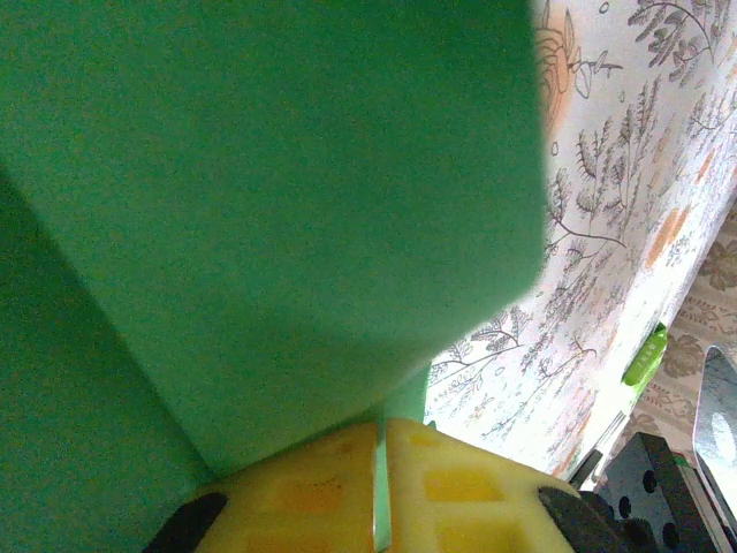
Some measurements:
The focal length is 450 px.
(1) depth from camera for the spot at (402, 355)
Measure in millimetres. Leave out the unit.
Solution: 88
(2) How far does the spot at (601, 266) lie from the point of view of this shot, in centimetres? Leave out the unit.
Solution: 18.4
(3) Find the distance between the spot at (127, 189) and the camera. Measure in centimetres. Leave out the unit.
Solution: 4.5
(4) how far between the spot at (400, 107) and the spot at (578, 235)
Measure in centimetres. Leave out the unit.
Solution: 10.3
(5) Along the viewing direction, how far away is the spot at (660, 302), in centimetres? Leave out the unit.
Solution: 38.4
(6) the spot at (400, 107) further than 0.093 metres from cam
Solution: no
